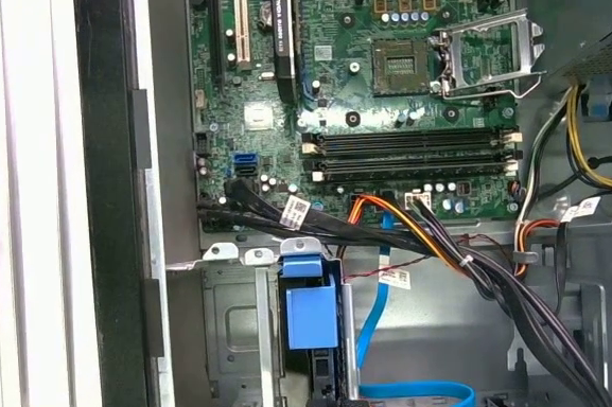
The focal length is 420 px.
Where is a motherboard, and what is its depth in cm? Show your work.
Position in the image: (324, 104)
Endpoints: (194, 109), (514, 109)
Apparent size = 514 - 194 = 320 px
True size: about 24.4 cm
Depth = focal length * true size / apparent size = 420 * 24.4 / 320 = 32.0 cm
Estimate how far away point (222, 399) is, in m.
0.33
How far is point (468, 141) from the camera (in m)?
0.31
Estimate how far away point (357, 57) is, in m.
0.32
